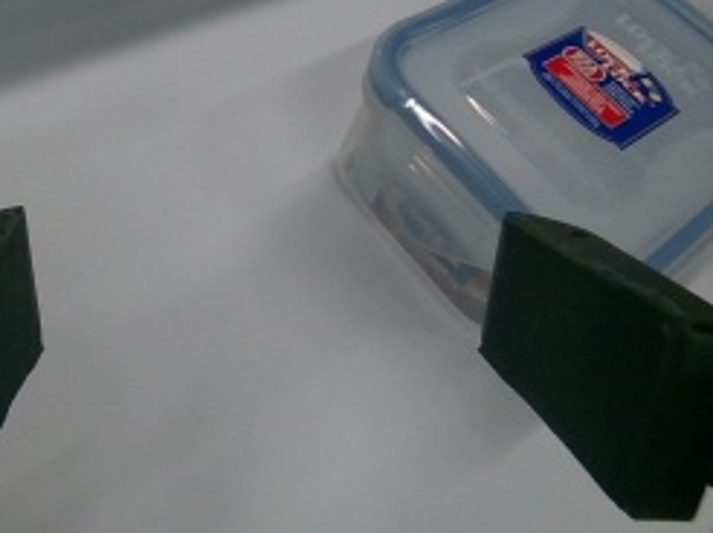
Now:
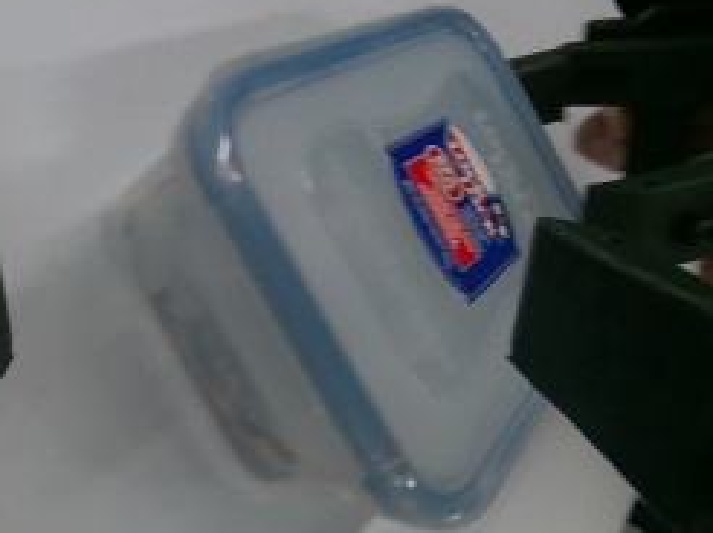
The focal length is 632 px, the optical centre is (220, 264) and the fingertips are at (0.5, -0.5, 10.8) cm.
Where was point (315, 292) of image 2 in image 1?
[475, 149]
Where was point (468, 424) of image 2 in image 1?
[633, 229]
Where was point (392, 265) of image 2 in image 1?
[539, 128]
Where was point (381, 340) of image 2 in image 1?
[536, 175]
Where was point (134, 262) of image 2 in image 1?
[356, 184]
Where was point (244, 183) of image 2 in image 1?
[412, 95]
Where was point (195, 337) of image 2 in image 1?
[407, 218]
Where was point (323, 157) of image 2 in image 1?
[471, 70]
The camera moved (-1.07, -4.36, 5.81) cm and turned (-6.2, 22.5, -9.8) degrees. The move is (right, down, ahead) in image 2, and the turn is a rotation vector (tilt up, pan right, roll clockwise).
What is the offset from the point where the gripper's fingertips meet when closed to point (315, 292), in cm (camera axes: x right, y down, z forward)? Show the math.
Match in image 1: (475, 149)
Lens distortion: small
Corrected for the turn = (475, 149) rotated by (6.2, -22.5, 9.8) degrees = (238, 111)
Shift in y = 111 − 292 = -181 px
Pixels from centre = 111 − 264 = -153 px
Depth = (focal length × move down − pixels from centre × move ahead) / shift = (632 × (-4.36) − (-153) × 5.81) / (-181) = (-2755.52 − (-888.93)) / (-181) = -1866.59 / (-181) = 10.3 cm
Right of the camera = (x − centre x) × depth / focal length = (315 − 220) × 10.3 / 632 = 1.5 cm
Down from the camera = (y − centre y) × depth / focal length = (292 − 264) × 10.3 / 632 = 0.5 cm
Offset = (right, down, depth) − fingertips = (1.5, 0.5, 10.3) − (0.5, -0.5, 10.8) = (1.0, 1.0, -0.5) cm
Would closing now pinch that exact spot? yes
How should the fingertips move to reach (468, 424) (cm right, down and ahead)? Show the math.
Match in image 1: (633, 229)
Lens distortion: small
Corrected for the turn = (633, 229) rotated by (6.2, -22.5, 9.8) degrees = (346, 211)
Shift in y = 211 − 424 = -213 px
Pixels from centre = 211 − 264 = -53 px
Depth = (focal length × move down − pixels from centre × move ahead) / shift = (632 × (-4.36) − (-53) × 5.81) / (-213) = (-2755.52 − (-307.93)) / (-213) = -2447.59 / (-213) = 11.5 cm
Right of the camera = (x − centre x) × depth / focal length = (468 − 220) × 11.5 / 632 = 4.5 cm
Down from the camera = (y − centre y) × depth / focal length = (424 − 264) × 11.5 / 632 = 2.9 cm
Offset = (right, down, depth) − fingertips = (4.5, 2.9, 11.5) − (0.5, -0.5, 10.8) = (4.0, 3.4, 0.7) cm
Would closing now pinch that exact spot? no
